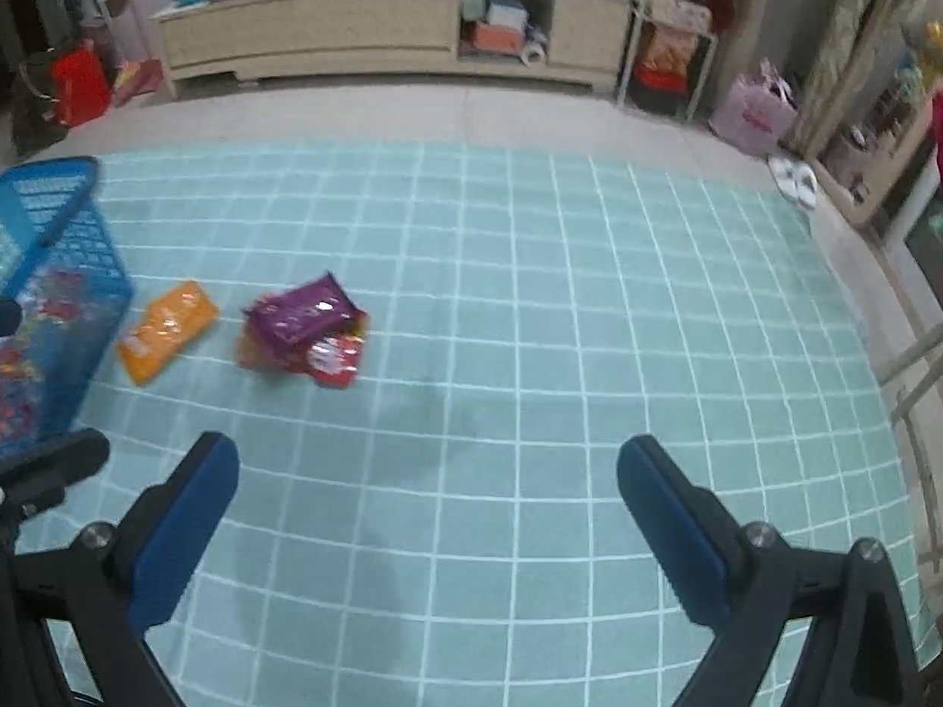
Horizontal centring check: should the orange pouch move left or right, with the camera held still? right
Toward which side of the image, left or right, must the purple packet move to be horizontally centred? right
